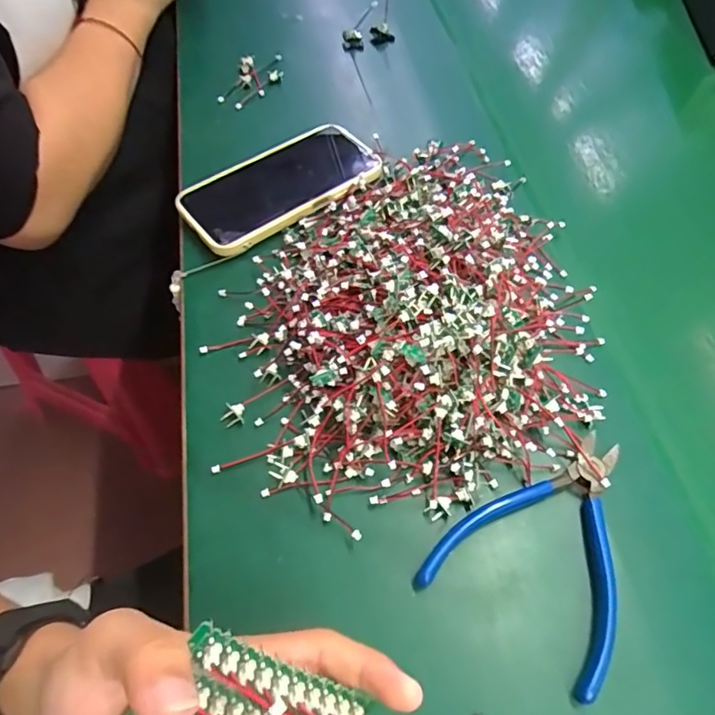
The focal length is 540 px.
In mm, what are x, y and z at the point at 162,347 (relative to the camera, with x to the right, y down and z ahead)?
(-253, -13, 692)

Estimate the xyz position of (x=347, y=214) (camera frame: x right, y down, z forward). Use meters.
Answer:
(-0.008, -0.113, 0.430)

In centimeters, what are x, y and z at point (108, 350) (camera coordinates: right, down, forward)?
(-32.1, -0.8, 68.5)

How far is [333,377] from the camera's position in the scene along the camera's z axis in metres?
0.34

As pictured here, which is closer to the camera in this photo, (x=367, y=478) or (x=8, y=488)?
(x=367, y=478)

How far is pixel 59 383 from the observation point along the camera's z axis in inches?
37.65

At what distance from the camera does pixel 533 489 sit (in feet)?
1.06

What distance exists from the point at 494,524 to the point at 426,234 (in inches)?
7.84

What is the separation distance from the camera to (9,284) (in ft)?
1.91

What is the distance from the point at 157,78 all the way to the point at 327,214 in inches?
10.17

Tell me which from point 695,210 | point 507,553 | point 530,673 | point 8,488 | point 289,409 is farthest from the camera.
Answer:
point 8,488

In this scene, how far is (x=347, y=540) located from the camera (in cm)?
31.6

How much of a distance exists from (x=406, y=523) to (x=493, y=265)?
17.6 centimetres

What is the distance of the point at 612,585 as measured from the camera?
295 millimetres

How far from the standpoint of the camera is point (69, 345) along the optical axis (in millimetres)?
675

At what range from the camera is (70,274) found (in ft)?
1.92

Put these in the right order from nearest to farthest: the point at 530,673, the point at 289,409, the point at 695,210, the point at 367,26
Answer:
the point at 530,673 → the point at 289,409 → the point at 367,26 → the point at 695,210

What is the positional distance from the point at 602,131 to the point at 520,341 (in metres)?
1.05

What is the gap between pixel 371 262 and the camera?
0.37 metres

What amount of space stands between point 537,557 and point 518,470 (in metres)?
0.06

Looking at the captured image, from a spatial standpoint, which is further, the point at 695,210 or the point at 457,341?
the point at 695,210

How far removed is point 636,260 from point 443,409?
635mm

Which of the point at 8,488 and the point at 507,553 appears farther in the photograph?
the point at 8,488
